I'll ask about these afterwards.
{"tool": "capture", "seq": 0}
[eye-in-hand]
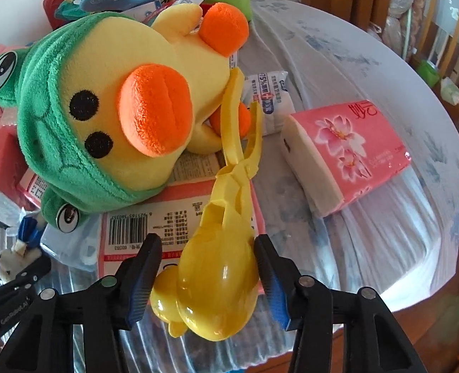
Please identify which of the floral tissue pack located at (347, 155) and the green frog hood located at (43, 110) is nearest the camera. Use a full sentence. For the floral tissue pack located at (347, 155) versus the green frog hood located at (43, 110), closer to the camera is the green frog hood.
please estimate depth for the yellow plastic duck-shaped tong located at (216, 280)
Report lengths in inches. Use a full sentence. The distance from the camera to the yellow plastic duck-shaped tong located at (216, 280) is 3.5 inches.
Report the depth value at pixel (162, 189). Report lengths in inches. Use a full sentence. Pixel (162, 189) appears at a camera distance of 5.8 inches.
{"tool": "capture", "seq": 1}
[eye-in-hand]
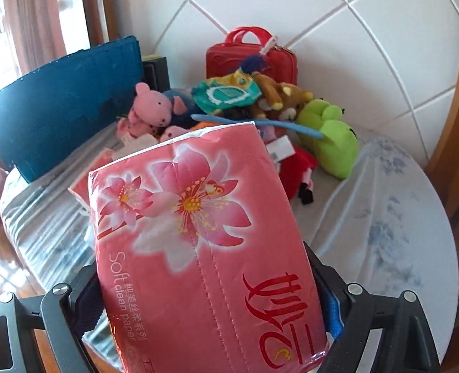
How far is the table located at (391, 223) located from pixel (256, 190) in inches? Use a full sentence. The Euclidean distance from the table located at (391, 223) to pixel (256, 190) measures 17.9 inches.
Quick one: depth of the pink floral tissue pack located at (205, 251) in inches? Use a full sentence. The pink floral tissue pack located at (205, 251) appears at a camera distance of 3.2 inches.
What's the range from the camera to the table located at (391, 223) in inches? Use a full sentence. The camera is separated from the table located at (391, 223) by 14.9 inches.
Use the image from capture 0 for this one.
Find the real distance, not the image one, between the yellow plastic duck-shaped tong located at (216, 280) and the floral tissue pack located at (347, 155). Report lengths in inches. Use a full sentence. Between the yellow plastic duck-shaped tong located at (216, 280) and the floral tissue pack located at (347, 155), the distance is 5.5 inches.
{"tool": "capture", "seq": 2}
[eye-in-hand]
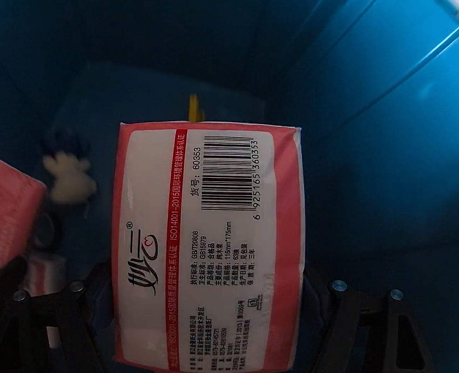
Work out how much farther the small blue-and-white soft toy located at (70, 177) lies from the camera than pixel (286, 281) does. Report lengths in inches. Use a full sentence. The front-to-back separation from pixel (286, 281) back to the small blue-and-white soft toy located at (70, 177) is 5.2 inches.
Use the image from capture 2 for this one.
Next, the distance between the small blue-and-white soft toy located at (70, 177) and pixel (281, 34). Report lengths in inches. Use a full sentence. A string stretched from the small blue-and-white soft toy located at (70, 177) to pixel (281, 34) would measure 11.7 inches.
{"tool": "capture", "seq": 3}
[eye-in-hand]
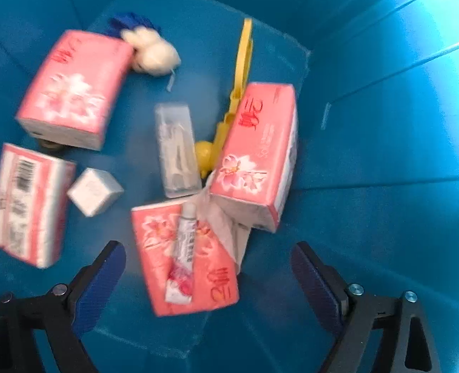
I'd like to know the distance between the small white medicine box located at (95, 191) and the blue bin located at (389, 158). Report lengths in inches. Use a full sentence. The small white medicine box located at (95, 191) and the blue bin located at (389, 158) are 8.8 inches apart.
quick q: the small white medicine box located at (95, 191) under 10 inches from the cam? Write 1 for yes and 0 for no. 1
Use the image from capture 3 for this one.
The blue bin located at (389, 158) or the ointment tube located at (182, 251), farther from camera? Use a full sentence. Ranking the blue bin located at (389, 158) and the ointment tube located at (182, 251) by depth, the farther comes out as the ointment tube.
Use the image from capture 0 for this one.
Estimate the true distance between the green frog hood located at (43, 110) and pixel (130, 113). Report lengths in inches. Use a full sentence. Measured in 3D, the distance from the green frog hood located at (43, 110) to pixel (130, 113) is 1.6 inches.
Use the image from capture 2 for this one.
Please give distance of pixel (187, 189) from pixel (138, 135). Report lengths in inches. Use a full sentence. The estimated distance from pixel (138, 135) to pixel (187, 189) is 1.3 inches.
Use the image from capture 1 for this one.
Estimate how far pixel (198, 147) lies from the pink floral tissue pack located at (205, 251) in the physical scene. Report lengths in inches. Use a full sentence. The 3D distance between the pink floral tissue pack located at (205, 251) and pixel (198, 147) comes to 1.8 inches.
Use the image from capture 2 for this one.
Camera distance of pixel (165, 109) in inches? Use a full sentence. From the lens, pixel (165, 109) is about 10.9 inches away.
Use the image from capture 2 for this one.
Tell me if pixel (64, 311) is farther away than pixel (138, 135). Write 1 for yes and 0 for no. 0
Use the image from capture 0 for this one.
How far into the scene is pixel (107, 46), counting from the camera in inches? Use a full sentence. The range from the camera to pixel (107, 46) is 2.9 inches.
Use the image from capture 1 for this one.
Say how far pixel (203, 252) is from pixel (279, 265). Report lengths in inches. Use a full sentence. The real-world distance between pixel (203, 252) and pixel (279, 265) is approximately 1.2 inches.
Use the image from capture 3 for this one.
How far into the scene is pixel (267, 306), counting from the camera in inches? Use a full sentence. The camera is separated from pixel (267, 306) by 6.6 inches.
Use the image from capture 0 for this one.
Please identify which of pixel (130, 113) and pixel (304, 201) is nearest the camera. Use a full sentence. Of pixel (130, 113) and pixel (304, 201), the camera is closer to pixel (130, 113).
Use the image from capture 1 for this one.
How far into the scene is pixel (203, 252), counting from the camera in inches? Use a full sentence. Measured from the camera, pixel (203, 252) is 3.2 inches away.
